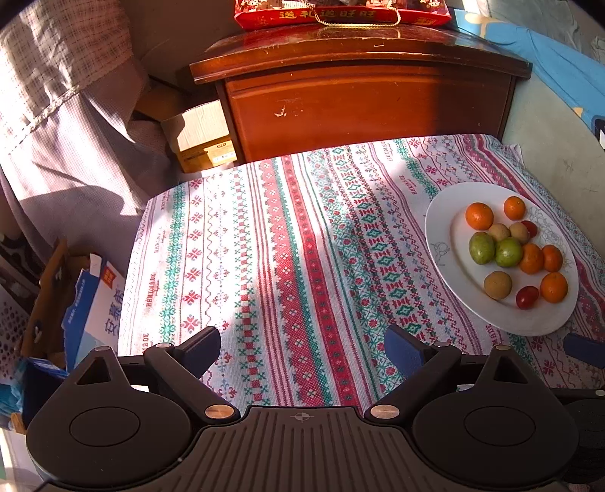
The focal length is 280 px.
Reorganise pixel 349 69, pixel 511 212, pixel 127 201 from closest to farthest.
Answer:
pixel 511 212 < pixel 349 69 < pixel 127 201

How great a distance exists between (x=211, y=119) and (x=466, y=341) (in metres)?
0.499

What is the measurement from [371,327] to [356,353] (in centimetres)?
2.7

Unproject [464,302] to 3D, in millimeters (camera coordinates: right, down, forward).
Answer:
(139, 35, 214)

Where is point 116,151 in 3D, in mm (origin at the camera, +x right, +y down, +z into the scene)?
(-321, -187, 379)

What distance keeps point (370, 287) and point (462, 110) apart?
326 mm

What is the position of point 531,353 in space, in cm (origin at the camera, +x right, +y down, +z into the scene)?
(21.0, 8.5, 18.6)

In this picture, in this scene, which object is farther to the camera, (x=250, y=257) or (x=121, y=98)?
(x=121, y=98)

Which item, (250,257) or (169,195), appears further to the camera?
(169,195)

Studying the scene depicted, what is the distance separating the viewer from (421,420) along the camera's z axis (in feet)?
0.179

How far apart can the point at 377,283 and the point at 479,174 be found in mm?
246

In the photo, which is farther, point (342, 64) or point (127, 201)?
point (127, 201)

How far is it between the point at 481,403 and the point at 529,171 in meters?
0.476

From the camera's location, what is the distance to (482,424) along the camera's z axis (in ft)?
0.158

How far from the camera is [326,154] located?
35.6 cm

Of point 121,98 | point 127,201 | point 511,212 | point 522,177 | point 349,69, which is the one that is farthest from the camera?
point 127,201

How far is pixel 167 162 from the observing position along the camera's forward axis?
0.492m

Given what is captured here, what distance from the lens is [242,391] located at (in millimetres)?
206

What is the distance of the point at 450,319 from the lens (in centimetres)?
22.1

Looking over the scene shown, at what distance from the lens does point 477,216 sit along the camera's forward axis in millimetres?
258

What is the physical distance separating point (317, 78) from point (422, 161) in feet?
0.586

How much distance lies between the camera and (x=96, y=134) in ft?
1.090

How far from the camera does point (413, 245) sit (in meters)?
0.273
